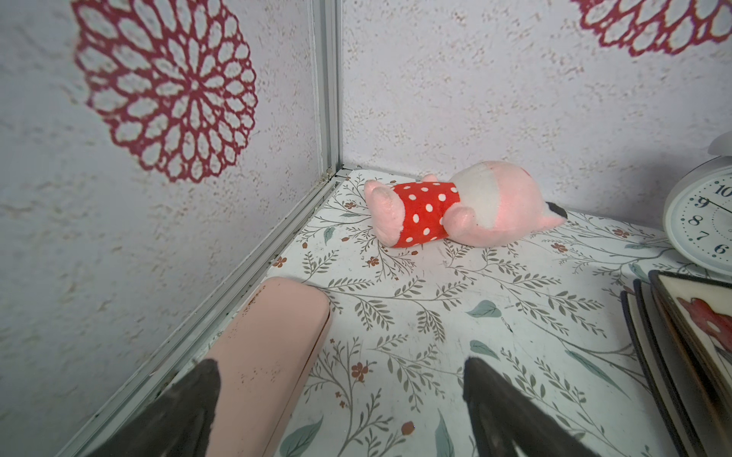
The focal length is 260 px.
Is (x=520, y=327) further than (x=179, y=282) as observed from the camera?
No

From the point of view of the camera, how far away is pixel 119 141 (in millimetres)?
200

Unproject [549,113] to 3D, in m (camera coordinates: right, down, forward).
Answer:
(0.280, -0.143, 0.346)

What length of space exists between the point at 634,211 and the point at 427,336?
385 mm

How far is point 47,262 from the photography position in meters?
0.18

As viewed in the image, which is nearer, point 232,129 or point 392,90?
point 232,129

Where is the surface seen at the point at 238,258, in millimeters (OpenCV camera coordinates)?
(-145, 41, 351)

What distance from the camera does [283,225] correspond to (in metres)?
0.42

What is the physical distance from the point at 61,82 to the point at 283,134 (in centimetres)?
24.0

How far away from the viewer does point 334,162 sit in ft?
1.66

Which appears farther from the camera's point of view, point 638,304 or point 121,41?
point 638,304

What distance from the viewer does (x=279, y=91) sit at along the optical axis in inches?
13.86

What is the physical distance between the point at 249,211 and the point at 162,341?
0.553 feet

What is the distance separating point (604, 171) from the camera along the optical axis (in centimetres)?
35.5

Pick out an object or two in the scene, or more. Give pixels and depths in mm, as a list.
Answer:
- pink case (269,347): 189 mm
- plush toy (456,206): 262 mm

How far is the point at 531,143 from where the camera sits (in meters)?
0.37

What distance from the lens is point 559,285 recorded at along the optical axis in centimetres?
26.1

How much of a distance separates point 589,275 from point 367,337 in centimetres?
24.8
